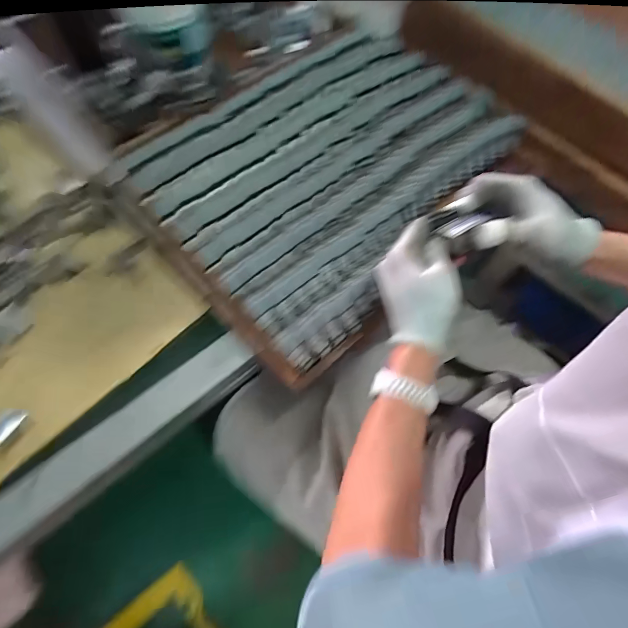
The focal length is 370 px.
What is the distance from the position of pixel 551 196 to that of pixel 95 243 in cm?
54.8

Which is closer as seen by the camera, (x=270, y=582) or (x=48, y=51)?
(x=48, y=51)

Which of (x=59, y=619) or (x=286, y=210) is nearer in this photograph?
(x=286, y=210)

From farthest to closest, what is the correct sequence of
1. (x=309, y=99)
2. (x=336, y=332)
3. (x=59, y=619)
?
1. (x=59, y=619)
2. (x=309, y=99)
3. (x=336, y=332)

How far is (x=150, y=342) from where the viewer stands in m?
0.50

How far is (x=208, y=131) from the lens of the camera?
54.3 centimetres

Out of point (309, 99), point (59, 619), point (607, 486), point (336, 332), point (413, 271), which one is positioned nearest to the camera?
point (607, 486)

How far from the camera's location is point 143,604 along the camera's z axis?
90.6cm

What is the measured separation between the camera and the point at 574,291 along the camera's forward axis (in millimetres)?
520

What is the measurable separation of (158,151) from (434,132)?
1.300ft

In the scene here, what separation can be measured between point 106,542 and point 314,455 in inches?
42.17

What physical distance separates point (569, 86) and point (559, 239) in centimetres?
33.5

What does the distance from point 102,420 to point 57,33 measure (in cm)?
58.7

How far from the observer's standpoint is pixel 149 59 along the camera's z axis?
2.036 ft

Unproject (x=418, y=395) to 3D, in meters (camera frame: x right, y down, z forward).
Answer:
(0.090, 0.070, 0.323)

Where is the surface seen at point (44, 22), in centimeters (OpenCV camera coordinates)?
(-40.8, -44.1, 56.7)

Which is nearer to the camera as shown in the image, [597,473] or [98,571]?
[597,473]

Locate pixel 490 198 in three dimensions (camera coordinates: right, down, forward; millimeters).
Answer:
(185, -120, 392)

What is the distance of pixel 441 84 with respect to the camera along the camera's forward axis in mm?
581

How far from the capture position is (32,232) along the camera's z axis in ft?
1.63

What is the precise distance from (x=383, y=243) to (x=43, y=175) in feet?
1.63

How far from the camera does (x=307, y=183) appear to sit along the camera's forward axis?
50.5 centimetres

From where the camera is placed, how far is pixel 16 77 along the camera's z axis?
1.900ft
